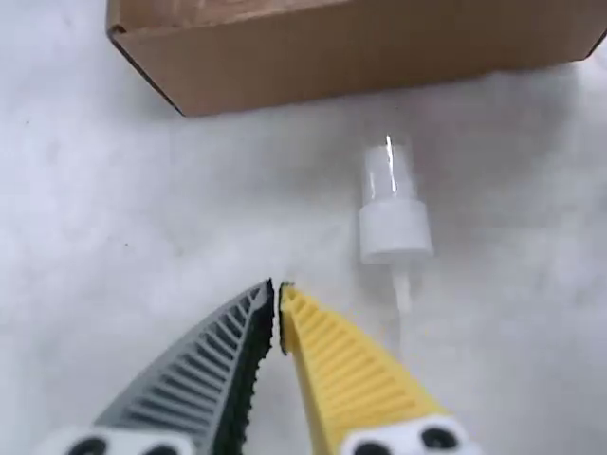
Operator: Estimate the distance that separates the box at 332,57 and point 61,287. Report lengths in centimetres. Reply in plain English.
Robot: The estimated distance from point 61,287 to the box at 332,57 is 13.9 centimetres.
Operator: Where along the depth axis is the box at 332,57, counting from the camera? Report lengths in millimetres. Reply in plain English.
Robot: The box at 332,57 appears at a camera distance of 151 millimetres.
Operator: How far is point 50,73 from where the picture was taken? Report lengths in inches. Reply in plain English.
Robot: The estimated depth of point 50,73 from the camera is 8.3 inches.
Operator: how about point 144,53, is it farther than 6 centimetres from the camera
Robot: yep
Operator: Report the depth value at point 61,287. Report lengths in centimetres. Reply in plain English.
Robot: The range from the camera to point 61,287 is 17.4 centimetres.
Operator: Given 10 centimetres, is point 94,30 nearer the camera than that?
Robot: nope
